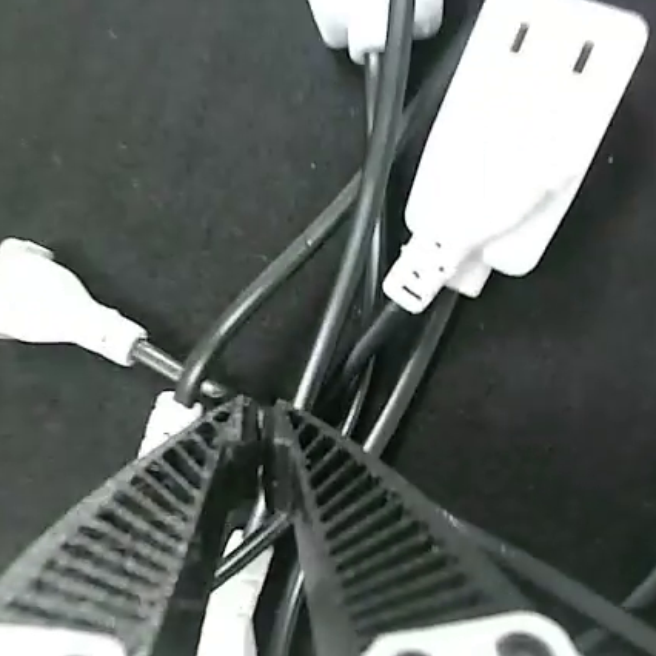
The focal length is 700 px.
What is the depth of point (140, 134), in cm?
17.2
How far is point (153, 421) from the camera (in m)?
0.15
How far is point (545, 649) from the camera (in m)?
0.08
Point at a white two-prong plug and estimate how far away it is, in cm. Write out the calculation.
Pixel: (31, 301)
Opposite edges: (39, 342), (55, 262)
Size in pixels = √((55 − 39)² + (342 − 262)²) = 82 px
Physical size ≈ 2.0 cm
Distance = focal length × physical size ÷ size in pixels = 700 × 2.0 ÷ 82 = 17.1 cm
